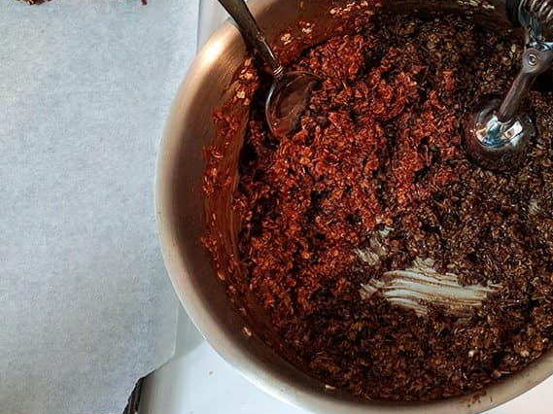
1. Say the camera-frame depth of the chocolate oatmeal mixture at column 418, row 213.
Approximately 471 millimeters.
